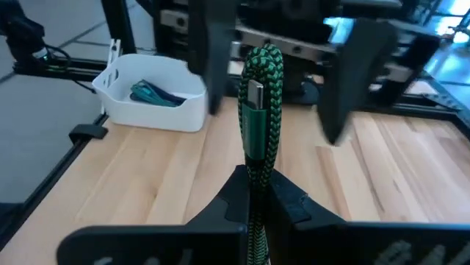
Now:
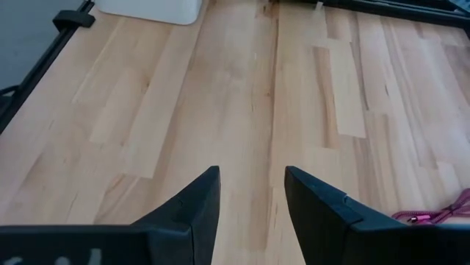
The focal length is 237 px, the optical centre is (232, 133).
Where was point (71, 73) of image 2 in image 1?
[78, 188]
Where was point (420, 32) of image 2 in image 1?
[412, 126]
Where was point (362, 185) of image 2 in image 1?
out of view
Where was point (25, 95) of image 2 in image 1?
[26, 214]
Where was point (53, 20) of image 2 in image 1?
[69, 134]
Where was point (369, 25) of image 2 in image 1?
[363, 122]
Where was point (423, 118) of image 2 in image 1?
[445, 219]
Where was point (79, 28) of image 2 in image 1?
[92, 139]
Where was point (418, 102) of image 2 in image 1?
[433, 200]
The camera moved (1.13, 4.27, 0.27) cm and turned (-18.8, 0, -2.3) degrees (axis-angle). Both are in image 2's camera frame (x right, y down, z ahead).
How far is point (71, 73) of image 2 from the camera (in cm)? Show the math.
Match in image 1: (78, 188)
Lens distortion: small
Without the rotation = (78, 188) rotated by (18.8, 0, 2.3) degrees = (80, 103)
Disparity in y = 103 - 73 = 30 px
Pixels from centre = 103 - 133 = -30 px
Depth = (focal length × move down - pixels from centre × move ahead) / disparity = (237 × 4.27 - (-30) × 0.27) / 30 = (1011.99 - (-8.1)) / 30 = 1020.09 / 30 = 34.0 cm
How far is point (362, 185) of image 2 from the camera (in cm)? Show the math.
Match in image 1: out of view, so can't triangulate
Depth ≈ 29.6 cm
